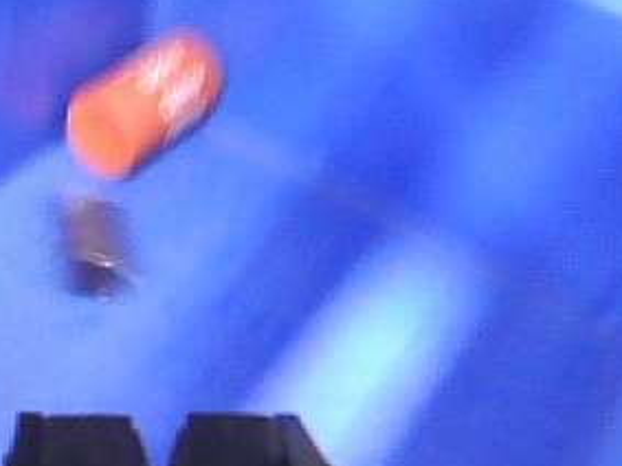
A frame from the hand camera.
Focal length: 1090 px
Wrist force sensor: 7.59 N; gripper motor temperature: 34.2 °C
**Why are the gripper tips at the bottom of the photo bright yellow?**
They aren't yellow; they're dark, almost black.

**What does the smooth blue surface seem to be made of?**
It looks like shiny plastic, though the blur makes it hard to be certain.

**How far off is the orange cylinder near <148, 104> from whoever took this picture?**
0.550 m.

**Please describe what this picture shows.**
A blurry close view shows an orange cylinder with pale markings and a smaller dark brown object on a glossy blue surface, with two dark gripper tips at the bottom edge.

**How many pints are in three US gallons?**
24 pints

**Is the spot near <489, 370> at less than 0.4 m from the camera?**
No.

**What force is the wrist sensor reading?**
The wrist sensor is reading 7.59 N.

